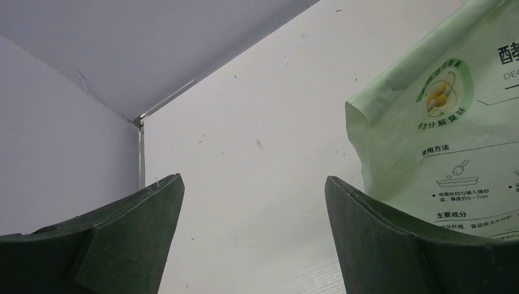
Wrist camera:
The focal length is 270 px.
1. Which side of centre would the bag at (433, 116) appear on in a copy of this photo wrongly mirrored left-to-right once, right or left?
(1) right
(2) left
2
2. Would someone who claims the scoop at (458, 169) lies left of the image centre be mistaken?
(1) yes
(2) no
1
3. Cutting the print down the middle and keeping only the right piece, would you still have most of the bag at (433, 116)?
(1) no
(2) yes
2
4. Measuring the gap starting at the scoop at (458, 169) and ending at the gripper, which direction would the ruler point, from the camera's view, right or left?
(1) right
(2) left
2
